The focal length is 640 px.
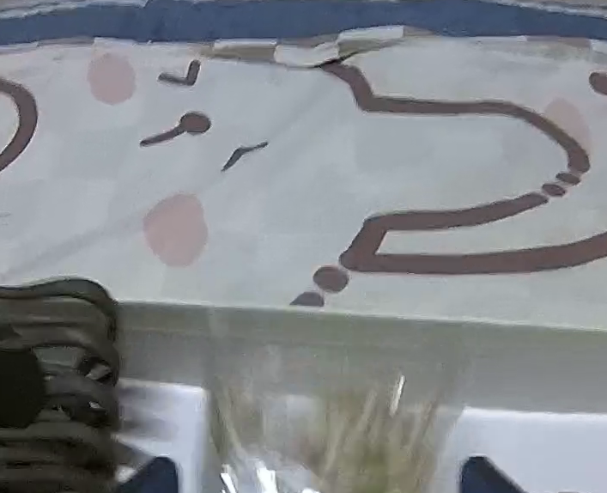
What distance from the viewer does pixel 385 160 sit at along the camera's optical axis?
315 millimetres

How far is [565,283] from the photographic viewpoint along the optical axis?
26.2 cm

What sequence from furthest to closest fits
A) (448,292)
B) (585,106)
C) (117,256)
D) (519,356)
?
(585,106) > (117,256) > (448,292) > (519,356)

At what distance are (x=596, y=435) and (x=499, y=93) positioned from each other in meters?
0.20

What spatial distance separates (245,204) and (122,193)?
64mm

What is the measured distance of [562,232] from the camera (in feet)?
0.92

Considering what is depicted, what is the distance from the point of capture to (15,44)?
40.7cm

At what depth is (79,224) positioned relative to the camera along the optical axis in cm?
29.7

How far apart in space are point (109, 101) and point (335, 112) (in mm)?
131

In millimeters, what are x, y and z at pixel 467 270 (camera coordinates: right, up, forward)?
(70, -10, 269)

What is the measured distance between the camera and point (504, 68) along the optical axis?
359 mm

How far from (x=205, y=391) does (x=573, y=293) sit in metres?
0.16

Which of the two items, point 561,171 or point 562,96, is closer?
point 561,171

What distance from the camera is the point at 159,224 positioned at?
0.29 m

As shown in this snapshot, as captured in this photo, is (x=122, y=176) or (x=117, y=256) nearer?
(x=117, y=256)

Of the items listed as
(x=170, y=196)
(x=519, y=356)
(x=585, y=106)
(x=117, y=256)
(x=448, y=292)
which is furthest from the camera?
(x=585, y=106)

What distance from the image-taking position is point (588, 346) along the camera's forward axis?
0.660ft

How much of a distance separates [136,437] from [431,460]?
10.5 cm

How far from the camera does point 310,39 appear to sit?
39.3cm

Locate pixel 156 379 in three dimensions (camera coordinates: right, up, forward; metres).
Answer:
(-0.055, -0.049, 0.231)

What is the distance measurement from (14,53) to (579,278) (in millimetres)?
371

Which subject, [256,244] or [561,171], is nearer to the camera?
[256,244]

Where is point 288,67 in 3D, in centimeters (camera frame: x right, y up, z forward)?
(-0.9, 10.6, 37.0)
